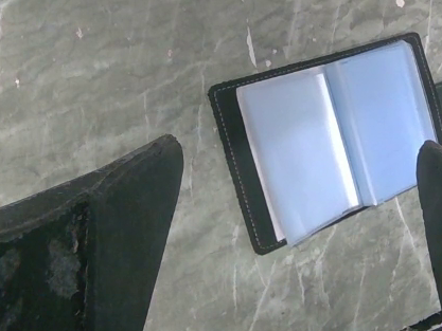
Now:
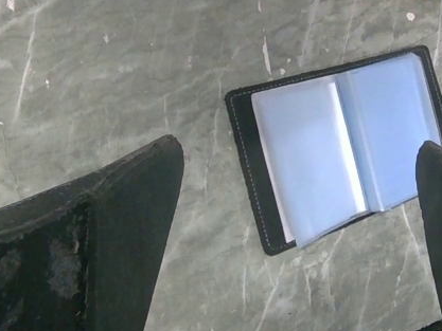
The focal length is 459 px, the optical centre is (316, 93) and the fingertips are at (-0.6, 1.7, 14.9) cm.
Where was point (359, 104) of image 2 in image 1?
[350, 96]
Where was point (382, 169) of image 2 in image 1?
[374, 163]
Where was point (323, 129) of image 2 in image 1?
[313, 123]
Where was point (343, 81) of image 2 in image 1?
[332, 73]
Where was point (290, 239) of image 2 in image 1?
[281, 237]
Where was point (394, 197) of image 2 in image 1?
[388, 190]
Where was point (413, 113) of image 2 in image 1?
[405, 104]
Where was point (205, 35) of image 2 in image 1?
[185, 27]
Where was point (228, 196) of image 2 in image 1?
[215, 195]
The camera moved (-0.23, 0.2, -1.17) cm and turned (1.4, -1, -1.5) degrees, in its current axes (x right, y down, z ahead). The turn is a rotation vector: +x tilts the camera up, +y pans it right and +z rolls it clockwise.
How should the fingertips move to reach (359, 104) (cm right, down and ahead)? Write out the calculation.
Same point in image 1: (350, 96)
Lens distortion: small
Corrected for the turn = (350, 96) rotated by (-1.4, 1, 1.5) degrees = (358, 108)
Parallax in y = 108 − 104 = 4 px, too small to triangulate
Estimated depth ≈ 30.5 cm
Right of the camera = (x − centre x) × depth ÷ focal length = (359 − 316) × 30.5 ÷ 459 = 2.9 cm
Down from the camera = (y − centre y) × depth ÷ focal length = (104 − 93) × 30.5 ÷ 459 = 0.7 cm
From the fingertips = (right, down, depth) − fingertips = (2.9, 0.7, 30.5) − (-0.6, 1.7, 14.9) = (3.5, -1.0, 15.6) cm
Between the fingers? no
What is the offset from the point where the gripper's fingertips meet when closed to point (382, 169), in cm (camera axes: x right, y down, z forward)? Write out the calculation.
Same point in image 1: (374, 163)
Lens distortion: small
Corrected for the turn = (374, 163) rotated by (-1.4, 1, 1.5) degrees = (380, 176)
Parallax in y = 176 − 169 = 7 px, too small to triangulate
Estimated depth ≈ 30.7 cm
Right of the camera = (x − centre x) × depth ÷ focal length = (382 − 316) × 30.7 ÷ 459 = 4.4 cm
Down from the camera = (y − centre y) × depth ÷ focal length = (169 − 93) × 30.7 ÷ 459 = 5.1 cm
From the fingertips = (right, down, depth) − fingertips = (4.4, 5.1, 30.7) − (-0.6, 1.7, 14.9) = (5.0, 3.4, 15.8) cm
Between the fingers? no
